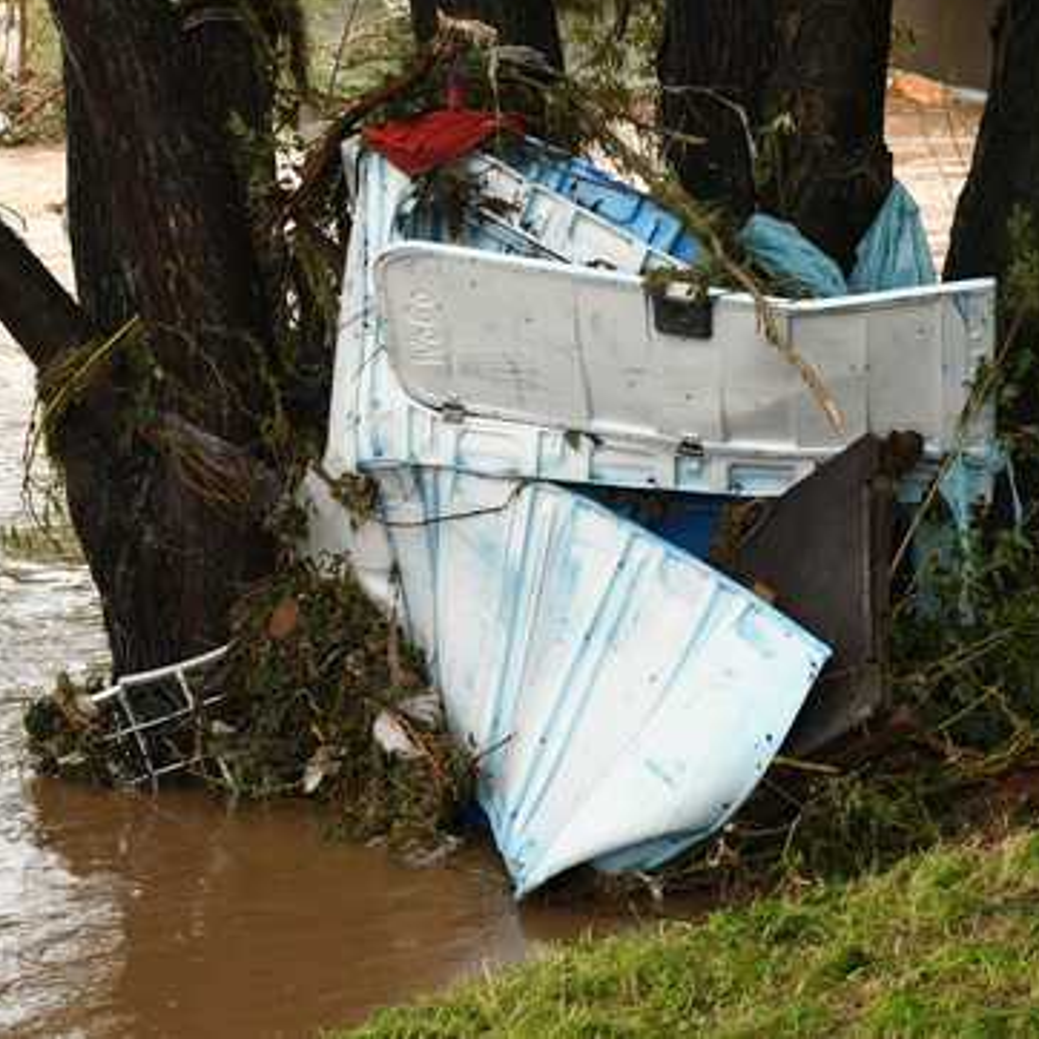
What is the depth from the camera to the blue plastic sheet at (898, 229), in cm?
1532.7
